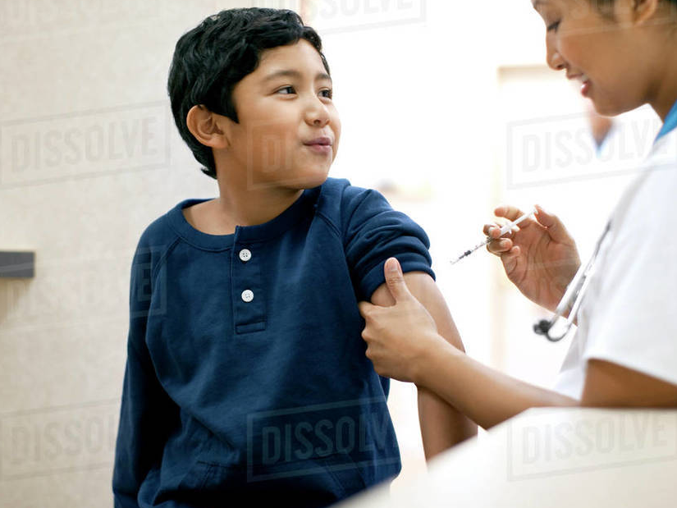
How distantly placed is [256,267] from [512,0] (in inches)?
134

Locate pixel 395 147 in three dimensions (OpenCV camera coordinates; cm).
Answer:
(30, -55, 425)

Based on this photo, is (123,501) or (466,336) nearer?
(123,501)

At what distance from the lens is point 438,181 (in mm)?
4289

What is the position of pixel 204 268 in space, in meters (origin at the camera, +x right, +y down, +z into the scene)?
(-0.20, 0.02, 1.24)

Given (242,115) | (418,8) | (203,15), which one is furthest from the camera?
(418,8)

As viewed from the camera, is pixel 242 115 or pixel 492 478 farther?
pixel 242 115

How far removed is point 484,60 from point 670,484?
3720 millimetres

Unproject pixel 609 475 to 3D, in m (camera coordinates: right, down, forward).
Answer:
(0.24, 0.20, 0.74)

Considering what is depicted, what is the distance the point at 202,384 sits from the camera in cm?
118

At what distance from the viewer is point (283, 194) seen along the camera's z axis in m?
1.26

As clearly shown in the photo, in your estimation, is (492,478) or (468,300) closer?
(492,478)

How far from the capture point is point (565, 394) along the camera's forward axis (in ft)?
2.95

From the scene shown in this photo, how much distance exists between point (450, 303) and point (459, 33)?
139cm

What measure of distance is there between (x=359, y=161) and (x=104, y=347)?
263 cm

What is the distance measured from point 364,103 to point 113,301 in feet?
8.73

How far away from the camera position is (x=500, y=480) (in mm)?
759

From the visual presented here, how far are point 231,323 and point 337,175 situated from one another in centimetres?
283

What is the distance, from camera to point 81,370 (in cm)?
183

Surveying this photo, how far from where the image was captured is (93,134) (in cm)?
182

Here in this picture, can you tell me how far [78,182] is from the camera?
1832 mm

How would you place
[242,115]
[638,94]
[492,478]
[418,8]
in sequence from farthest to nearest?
[418,8] > [242,115] > [638,94] > [492,478]

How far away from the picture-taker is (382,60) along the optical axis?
4255mm
